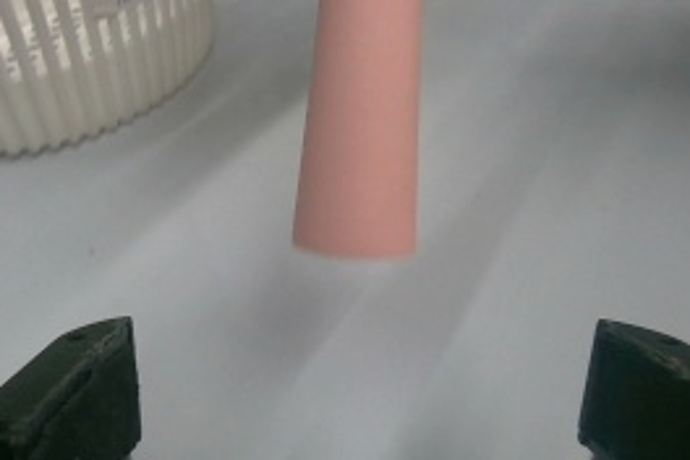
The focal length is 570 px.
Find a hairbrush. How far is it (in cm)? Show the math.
Position in the image: (359, 145)
Edge pixels: (307, 127), (419, 130)
Size in the image = sqrt((419 - 307)**2 + (130 - 127)**2) = 112 px
True size ~ 2.5 cm
Distance = focal length * true size / size in the image = 570 * 2.5 / 112 = 12.7 cm
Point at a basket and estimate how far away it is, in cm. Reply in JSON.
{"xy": [3, 69], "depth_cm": 17.9}
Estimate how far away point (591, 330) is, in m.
0.179
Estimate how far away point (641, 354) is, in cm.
8.2
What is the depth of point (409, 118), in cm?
12.5
